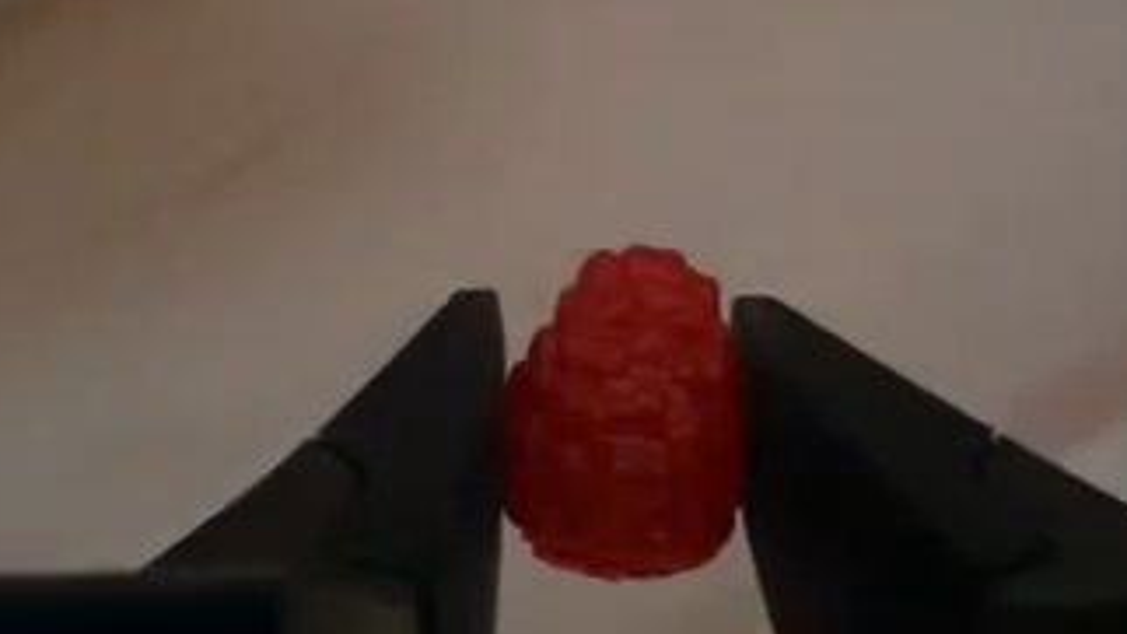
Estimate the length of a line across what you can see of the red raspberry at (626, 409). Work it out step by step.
Physical size ≈ 2.8 cm
Edges: (626, 250), (626, 576)
Size in pixels = 576 - 250 = 326 px
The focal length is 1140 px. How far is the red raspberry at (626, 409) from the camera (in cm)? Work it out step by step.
Depth = focal length × physical size / size in pixels = 1140 × 2.8 / 326 = 9.8 cm
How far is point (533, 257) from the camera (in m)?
0.16
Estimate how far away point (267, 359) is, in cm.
15.3
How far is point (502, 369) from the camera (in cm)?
9.5
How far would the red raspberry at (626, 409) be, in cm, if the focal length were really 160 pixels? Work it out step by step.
Depth = focal length × physical size / size in pixels = 160 × 2.8 / 326 = 1.4 cm
